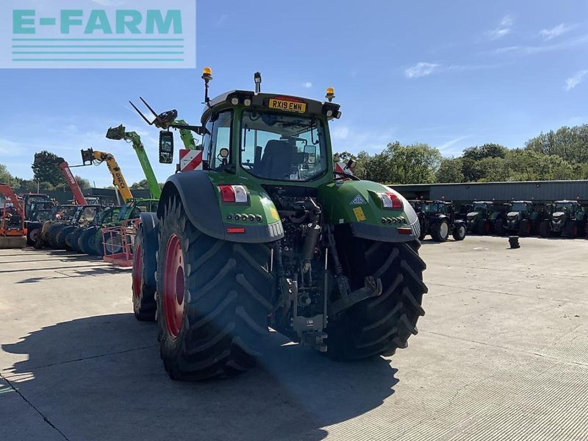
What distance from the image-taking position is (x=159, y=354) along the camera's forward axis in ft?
15.2

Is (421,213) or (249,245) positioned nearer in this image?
(249,245)

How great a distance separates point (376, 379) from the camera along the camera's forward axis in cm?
404

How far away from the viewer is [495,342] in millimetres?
5289

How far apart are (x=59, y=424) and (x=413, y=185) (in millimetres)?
36578

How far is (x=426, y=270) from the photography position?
1129cm

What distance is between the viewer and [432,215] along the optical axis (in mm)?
22188

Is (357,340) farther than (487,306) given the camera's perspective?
No

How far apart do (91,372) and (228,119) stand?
103 inches

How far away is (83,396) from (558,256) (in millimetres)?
15561

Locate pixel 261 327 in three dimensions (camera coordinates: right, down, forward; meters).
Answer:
(-0.25, 0.82, 3.61)

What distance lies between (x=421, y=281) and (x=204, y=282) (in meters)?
1.90

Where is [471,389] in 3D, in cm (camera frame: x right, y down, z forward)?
(145, 139, 389)

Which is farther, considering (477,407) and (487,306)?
(487,306)

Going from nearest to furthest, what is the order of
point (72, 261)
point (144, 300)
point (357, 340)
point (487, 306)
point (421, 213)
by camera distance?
point (357, 340) < point (144, 300) < point (487, 306) < point (72, 261) < point (421, 213)

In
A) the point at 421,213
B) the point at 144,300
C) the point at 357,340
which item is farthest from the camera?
the point at 421,213

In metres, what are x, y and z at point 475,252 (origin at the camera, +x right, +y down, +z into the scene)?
(6.32, 1.13, 16.50)

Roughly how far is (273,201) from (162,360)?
5.85ft

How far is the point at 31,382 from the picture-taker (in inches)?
153

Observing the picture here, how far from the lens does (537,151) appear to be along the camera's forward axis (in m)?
58.7

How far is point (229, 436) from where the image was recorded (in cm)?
301

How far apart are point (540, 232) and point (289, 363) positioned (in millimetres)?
25669

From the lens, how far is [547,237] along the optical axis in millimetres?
25844
